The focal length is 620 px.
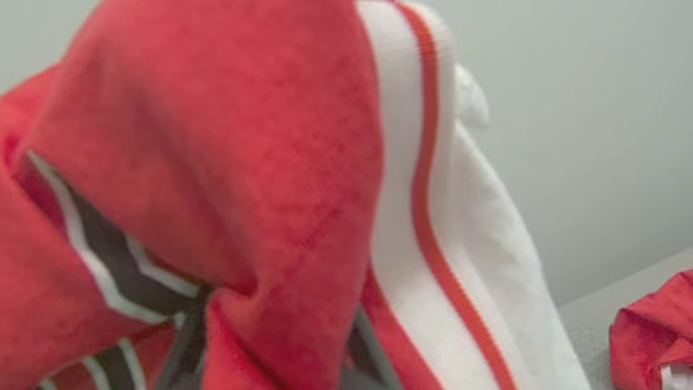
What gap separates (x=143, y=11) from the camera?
7.7cm

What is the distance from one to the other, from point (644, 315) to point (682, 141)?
3.006 ft

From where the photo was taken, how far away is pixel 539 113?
1012 mm

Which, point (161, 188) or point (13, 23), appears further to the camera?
point (13, 23)

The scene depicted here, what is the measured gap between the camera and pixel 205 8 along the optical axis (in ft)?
0.245

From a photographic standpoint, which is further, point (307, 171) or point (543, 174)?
point (543, 174)

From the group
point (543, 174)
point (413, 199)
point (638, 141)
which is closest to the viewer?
point (413, 199)

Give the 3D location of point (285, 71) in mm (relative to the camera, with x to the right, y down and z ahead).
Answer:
(-7, -14, 72)

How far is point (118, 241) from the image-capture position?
85 mm

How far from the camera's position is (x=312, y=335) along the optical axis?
0.234 feet

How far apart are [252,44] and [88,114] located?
0.026 meters

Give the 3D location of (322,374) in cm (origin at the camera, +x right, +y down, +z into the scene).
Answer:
(-0.3, 2.2, 7.2)

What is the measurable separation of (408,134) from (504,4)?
898 mm

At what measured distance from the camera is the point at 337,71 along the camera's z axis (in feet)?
0.236

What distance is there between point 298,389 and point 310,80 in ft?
0.120

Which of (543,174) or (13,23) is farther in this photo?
(543,174)

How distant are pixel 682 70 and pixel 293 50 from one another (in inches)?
53.87

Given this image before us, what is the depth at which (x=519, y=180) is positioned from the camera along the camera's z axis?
1005 millimetres

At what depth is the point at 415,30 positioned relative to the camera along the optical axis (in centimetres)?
8.7

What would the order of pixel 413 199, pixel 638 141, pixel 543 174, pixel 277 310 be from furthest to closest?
pixel 638 141 > pixel 543 174 > pixel 413 199 > pixel 277 310

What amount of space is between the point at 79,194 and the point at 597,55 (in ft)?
3.659

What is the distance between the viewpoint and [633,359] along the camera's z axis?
0.514 meters

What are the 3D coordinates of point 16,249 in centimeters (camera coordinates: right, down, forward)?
(-4.9, 0.8, 8.7)
